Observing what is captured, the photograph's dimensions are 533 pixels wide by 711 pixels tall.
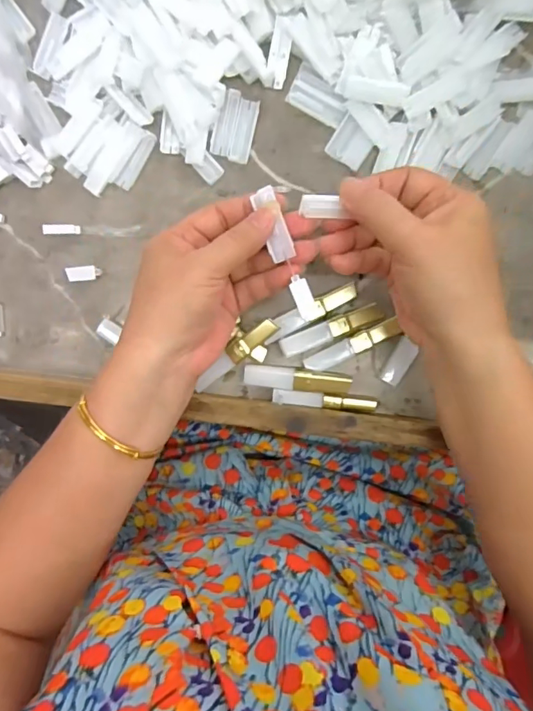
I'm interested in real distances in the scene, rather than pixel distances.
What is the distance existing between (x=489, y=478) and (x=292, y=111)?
0.28 m

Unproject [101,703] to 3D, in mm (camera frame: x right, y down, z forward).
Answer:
(-67, 142, 192)

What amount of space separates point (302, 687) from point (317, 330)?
8.86 inches

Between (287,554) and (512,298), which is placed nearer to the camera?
(287,554)

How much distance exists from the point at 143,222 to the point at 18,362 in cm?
14.3

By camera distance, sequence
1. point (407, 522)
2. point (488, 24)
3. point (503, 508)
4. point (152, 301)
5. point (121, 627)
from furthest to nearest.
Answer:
point (407, 522) > point (488, 24) > point (503, 508) > point (152, 301) > point (121, 627)

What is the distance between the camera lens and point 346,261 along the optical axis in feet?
1.03

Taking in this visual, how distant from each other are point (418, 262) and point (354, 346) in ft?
0.33

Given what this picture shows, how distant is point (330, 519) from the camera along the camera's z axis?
390 millimetres

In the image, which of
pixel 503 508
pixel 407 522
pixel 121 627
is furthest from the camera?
pixel 407 522

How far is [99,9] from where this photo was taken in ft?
1.15

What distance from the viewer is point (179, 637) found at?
221 mm

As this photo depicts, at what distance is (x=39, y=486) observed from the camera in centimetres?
27.8

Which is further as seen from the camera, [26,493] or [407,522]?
[407,522]

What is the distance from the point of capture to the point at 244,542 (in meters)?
0.29

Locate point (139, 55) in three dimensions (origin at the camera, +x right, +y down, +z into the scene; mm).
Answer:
(-86, -198, 346)

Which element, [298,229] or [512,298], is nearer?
[298,229]

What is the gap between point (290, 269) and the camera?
0.994ft

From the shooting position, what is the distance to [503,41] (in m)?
0.35

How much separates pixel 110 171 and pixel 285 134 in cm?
12.7

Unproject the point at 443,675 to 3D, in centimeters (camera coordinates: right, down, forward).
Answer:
(8.4, 15.4, 24.0)

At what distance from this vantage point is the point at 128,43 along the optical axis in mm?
345

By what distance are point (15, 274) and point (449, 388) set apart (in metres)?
0.31
